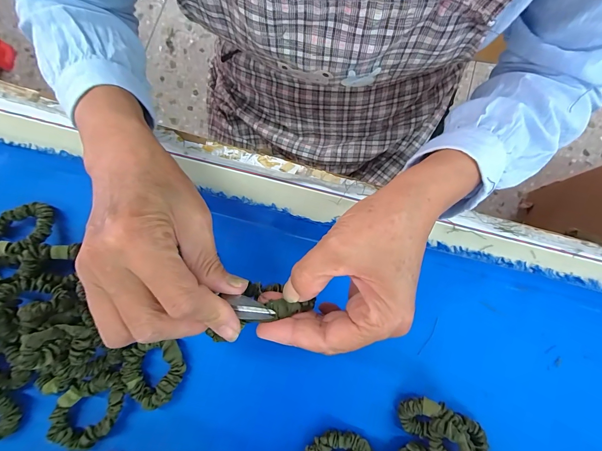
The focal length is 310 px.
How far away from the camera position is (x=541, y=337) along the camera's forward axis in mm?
283

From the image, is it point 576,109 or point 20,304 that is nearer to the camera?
point 576,109

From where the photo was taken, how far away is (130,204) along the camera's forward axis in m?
0.171

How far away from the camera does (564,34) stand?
0.693 ft

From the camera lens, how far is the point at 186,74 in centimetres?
114.1

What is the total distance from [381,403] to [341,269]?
183 millimetres

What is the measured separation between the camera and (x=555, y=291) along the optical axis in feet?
0.933

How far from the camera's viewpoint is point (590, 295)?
28.1cm

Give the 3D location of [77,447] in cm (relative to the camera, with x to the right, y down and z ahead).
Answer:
(-19.0, 19.0, 27.6)

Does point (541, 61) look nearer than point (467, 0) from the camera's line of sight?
No

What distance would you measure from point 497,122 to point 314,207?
0.171 m

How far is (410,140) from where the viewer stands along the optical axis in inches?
15.98

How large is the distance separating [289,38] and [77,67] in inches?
6.53

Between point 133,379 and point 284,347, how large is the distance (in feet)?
0.457

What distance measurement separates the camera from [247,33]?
25.4cm

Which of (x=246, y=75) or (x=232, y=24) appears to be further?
(x=246, y=75)

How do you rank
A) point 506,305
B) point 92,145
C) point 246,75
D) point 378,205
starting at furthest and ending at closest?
point 246,75 → point 506,305 → point 92,145 → point 378,205

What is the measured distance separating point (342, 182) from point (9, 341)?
1.134 feet

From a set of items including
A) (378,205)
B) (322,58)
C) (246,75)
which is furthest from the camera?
(246,75)

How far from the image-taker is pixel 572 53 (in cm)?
21.2

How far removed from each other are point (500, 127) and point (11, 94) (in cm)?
48.6

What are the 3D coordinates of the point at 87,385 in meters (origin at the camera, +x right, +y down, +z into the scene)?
(-0.196, 0.147, 0.295)

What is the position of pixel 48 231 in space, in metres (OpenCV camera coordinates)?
(-0.248, 0.006, 0.315)
